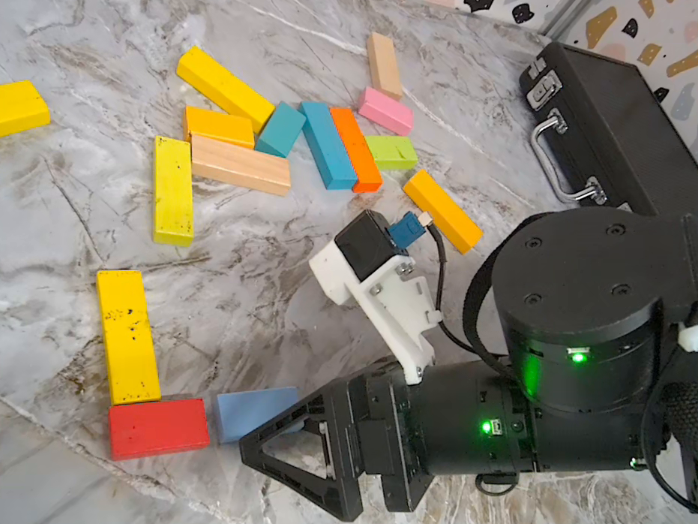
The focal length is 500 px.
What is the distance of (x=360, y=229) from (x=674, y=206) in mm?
547

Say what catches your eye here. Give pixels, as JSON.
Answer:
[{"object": "short blue block", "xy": [253, 413]}]

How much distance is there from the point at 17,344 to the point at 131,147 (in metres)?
0.182

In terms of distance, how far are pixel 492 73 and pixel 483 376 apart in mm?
600

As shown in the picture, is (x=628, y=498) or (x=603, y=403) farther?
(x=628, y=498)

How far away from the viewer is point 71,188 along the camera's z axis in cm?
36.1

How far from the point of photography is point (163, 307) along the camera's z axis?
1.145 feet

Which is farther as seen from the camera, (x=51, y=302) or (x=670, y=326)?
(x=51, y=302)

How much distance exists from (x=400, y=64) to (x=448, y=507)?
488 millimetres

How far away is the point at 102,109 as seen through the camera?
0.412 metres

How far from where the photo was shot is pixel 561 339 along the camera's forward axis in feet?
0.619

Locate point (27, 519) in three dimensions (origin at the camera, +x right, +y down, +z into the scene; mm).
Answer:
(-178, 132, 242)

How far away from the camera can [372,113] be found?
57.5cm

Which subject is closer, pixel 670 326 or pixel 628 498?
pixel 670 326

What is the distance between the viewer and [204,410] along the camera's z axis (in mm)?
309

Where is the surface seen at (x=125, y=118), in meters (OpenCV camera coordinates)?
(-0.188, -0.110, 0.419)

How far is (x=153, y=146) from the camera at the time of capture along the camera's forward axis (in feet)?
1.373

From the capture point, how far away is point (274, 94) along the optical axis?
52.6 centimetres
